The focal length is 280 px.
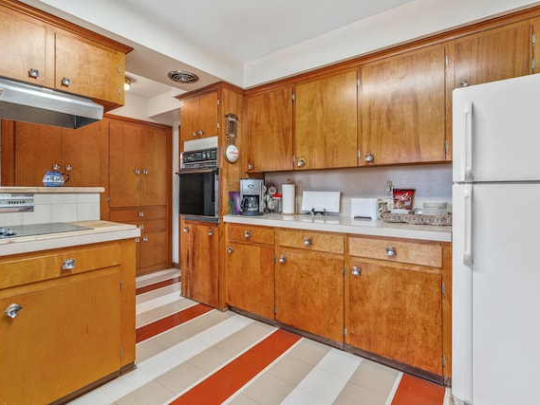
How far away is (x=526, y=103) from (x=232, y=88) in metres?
2.32

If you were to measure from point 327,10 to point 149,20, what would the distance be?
130 centimetres

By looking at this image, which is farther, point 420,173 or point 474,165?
point 420,173

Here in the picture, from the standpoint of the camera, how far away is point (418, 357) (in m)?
1.70

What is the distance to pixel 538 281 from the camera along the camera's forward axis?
1.19m

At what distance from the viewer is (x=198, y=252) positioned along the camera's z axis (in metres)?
2.95

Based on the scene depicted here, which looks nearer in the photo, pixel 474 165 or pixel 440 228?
pixel 474 165

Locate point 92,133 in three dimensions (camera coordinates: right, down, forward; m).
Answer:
(-2.18, -0.85, 3.54)

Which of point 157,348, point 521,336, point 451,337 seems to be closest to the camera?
point 521,336

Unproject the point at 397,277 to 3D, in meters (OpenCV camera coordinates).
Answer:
(0.81, 0.47, 1.76)

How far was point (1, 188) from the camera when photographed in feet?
5.78

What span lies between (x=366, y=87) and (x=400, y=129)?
17.3 inches

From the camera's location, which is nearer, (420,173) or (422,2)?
(422,2)

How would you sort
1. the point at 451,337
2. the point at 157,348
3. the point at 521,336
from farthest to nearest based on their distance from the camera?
the point at 157,348 > the point at 451,337 > the point at 521,336

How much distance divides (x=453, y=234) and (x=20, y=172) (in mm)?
3824

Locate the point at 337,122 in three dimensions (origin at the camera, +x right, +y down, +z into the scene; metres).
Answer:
(0.57, -0.67, 2.34)

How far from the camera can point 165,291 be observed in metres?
3.34

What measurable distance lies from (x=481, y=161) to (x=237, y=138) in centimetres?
212

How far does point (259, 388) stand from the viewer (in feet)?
5.47

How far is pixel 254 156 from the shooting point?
291 centimetres

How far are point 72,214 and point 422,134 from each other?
2.56 m

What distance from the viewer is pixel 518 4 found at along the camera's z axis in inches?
62.4

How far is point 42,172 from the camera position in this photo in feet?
10.2
